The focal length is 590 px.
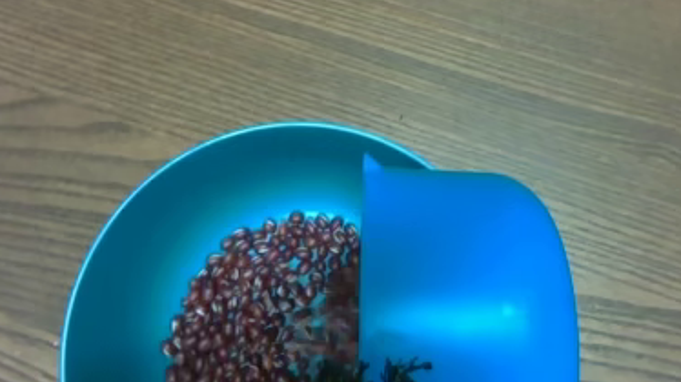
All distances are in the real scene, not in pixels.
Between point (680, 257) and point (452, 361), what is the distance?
0.270m

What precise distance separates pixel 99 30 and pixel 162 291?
179 mm

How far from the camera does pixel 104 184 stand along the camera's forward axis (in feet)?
1.101

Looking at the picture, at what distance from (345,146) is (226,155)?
0.048 m

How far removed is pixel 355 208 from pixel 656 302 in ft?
0.586

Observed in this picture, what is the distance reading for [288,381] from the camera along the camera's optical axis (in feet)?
0.857

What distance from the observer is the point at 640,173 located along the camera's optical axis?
1.086 feet

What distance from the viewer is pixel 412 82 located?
1.138ft

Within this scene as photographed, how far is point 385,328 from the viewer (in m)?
0.113

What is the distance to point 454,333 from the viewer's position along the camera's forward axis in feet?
0.364

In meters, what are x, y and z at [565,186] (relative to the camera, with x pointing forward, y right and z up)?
(0.330, 0.129, 0.003)

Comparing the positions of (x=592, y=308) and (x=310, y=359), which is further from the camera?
(x=592, y=308)

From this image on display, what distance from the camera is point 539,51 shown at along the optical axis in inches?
13.80

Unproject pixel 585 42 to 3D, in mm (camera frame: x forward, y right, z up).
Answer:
(352, 151, 91)

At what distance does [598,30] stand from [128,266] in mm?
298

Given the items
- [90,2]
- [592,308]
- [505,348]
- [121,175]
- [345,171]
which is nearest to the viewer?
[505,348]

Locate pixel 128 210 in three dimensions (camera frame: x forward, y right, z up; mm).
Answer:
(227, -79, -7)

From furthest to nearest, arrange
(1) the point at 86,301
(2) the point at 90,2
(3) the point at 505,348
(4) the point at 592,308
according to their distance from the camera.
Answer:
(2) the point at 90,2 → (4) the point at 592,308 → (1) the point at 86,301 → (3) the point at 505,348

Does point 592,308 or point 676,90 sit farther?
point 676,90

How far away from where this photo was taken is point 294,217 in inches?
11.10

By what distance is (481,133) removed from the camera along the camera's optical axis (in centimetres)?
33.9

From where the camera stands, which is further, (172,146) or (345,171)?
(172,146)

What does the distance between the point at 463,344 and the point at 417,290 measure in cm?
1.3
